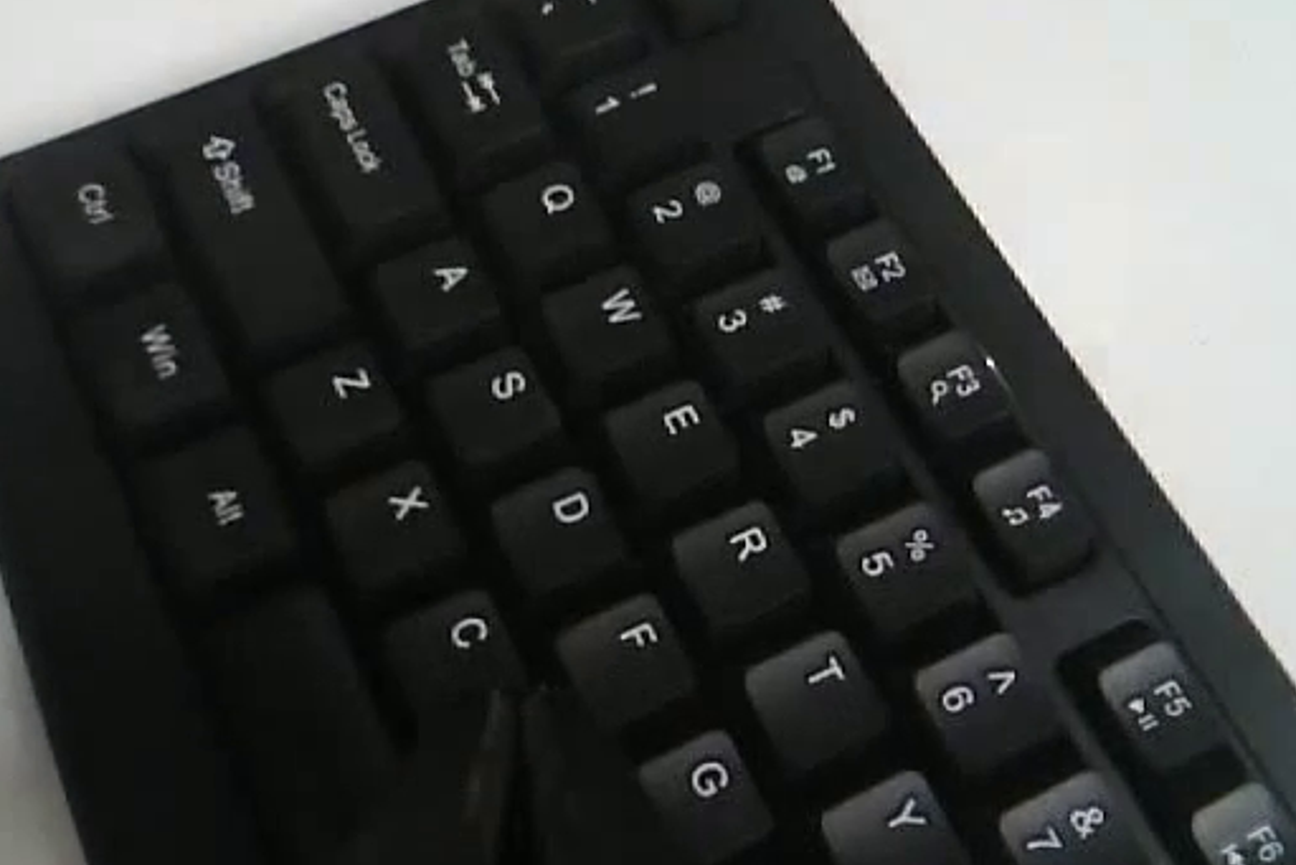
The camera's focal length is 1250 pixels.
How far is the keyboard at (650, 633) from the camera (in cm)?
16.4
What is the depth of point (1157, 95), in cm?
21.3
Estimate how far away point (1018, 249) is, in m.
0.20
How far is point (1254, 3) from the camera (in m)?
0.22
